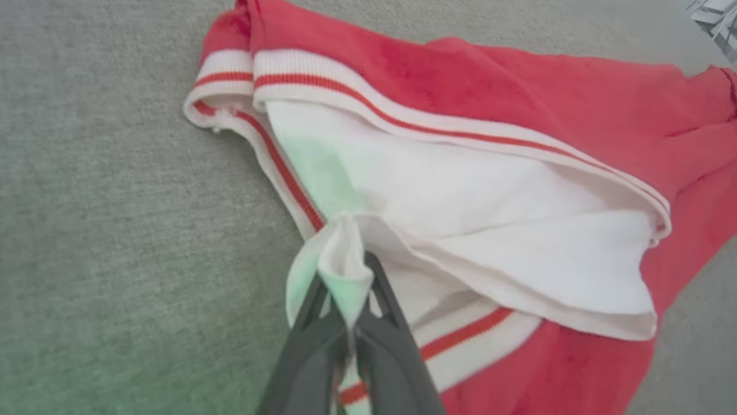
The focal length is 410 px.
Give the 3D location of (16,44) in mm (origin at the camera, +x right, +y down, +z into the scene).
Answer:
(-100, -46, 110)

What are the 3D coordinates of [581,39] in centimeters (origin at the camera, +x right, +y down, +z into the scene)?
(13.4, -10.6, 25.8)

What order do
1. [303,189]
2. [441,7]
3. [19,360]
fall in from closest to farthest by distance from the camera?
[19,360]
[303,189]
[441,7]

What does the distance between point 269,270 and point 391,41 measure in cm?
9.4

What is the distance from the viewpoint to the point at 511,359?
0.121m

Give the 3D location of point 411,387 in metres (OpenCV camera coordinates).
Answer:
(0.007, 0.029, 0.067)

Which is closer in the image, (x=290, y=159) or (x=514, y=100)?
(x=290, y=159)

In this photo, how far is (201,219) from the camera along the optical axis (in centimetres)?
11.0

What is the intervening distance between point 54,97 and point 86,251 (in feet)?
0.152

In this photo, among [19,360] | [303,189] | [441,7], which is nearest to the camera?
[19,360]

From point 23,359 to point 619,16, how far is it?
0.386 metres

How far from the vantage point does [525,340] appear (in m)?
0.125

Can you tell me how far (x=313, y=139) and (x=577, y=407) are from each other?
11.3cm

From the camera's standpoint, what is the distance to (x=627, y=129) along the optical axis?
20.1cm

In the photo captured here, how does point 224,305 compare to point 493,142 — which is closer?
point 224,305

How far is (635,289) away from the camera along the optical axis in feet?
0.457

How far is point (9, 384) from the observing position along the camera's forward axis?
81mm

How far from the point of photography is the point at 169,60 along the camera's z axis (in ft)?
0.418

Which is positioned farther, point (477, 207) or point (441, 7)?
point (441, 7)

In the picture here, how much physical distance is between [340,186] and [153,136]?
55mm

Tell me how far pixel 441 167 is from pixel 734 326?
198 millimetres

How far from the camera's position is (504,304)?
0.123m

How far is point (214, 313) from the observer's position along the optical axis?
0.103m
